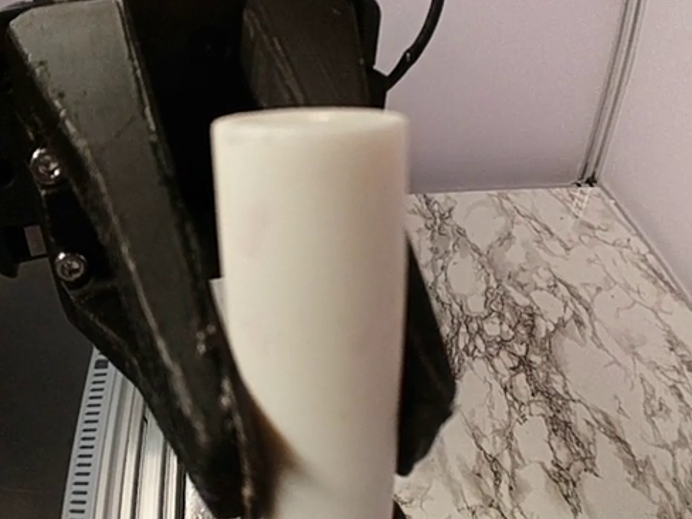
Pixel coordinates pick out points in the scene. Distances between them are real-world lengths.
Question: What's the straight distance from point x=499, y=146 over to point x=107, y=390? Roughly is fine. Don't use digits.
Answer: Seventy-four centimetres.

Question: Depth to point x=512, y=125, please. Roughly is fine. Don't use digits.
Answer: Eighty-two centimetres.

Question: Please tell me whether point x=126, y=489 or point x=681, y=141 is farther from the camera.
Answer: Point x=681, y=141.

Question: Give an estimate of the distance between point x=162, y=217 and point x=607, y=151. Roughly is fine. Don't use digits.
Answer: Ninety-eight centimetres.

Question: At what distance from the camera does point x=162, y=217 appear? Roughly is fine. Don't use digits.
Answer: Five centimetres.

